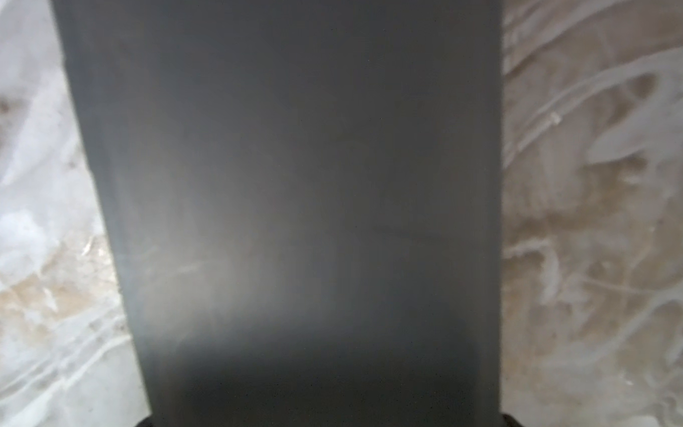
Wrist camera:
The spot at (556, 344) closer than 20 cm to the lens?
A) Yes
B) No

A) Yes

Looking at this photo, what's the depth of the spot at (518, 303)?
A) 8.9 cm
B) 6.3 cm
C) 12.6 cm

A) 8.9 cm

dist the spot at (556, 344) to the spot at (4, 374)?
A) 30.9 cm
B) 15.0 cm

B) 15.0 cm

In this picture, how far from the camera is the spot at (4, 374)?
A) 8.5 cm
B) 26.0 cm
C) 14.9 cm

A) 8.5 cm

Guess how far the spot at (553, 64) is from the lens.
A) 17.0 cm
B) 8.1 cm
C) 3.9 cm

B) 8.1 cm

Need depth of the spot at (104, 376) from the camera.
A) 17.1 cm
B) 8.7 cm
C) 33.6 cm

B) 8.7 cm

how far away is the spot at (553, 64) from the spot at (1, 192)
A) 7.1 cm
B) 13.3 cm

B) 13.3 cm

